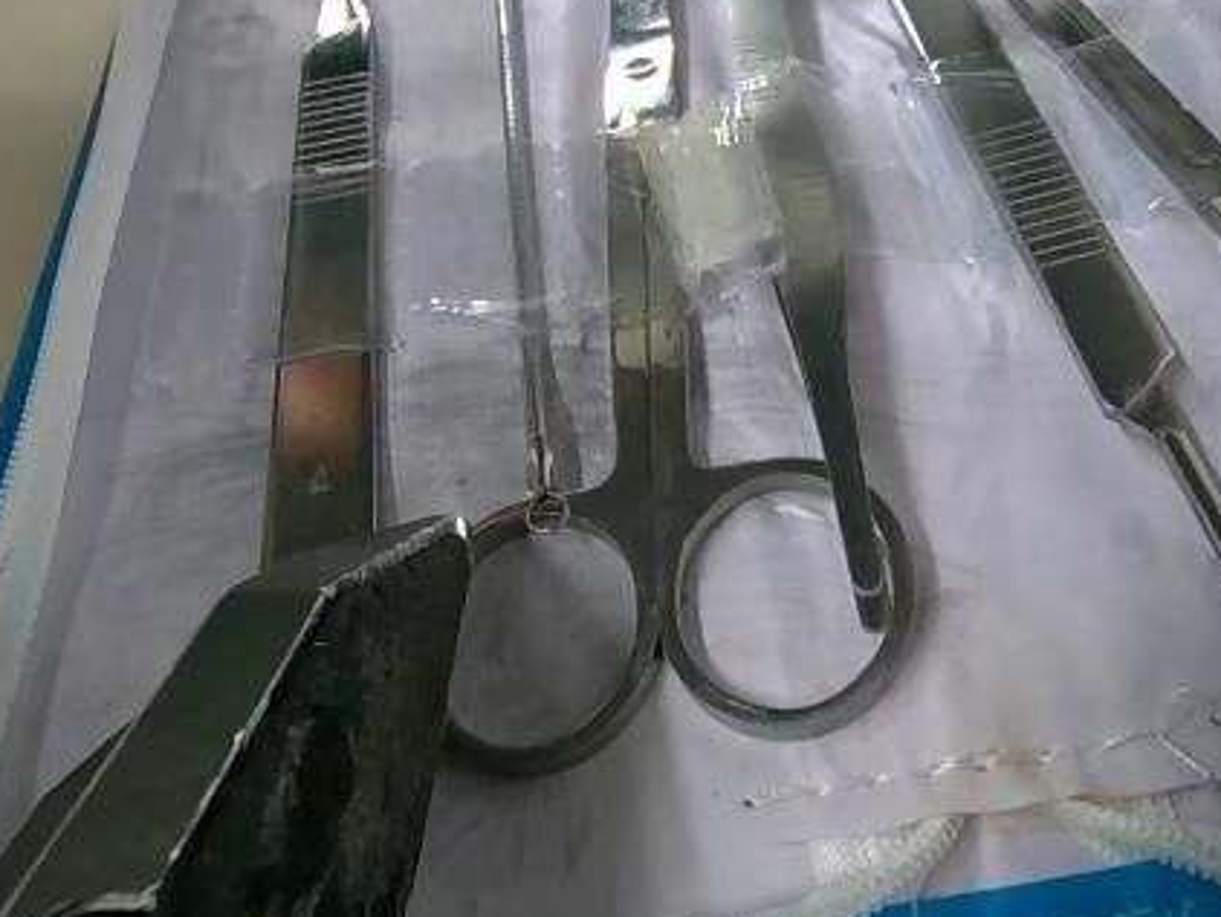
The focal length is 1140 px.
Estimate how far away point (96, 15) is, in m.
0.153
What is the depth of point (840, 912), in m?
0.083
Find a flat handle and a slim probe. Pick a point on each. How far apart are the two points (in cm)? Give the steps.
Flat handle: pixel (322, 235), depth ≈ 12.3 cm
Slim probe: pixel (519, 203), depth ≈ 12.5 cm
Difference across the image ≈ 2.1 cm
Depth difference = 12.5 - 12.3 = 0.2 cm
Total distance = √(difference across the image² + depth difference²) = √(2.1² + 0.2²) = 2.1 cm
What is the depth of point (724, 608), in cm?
9.8
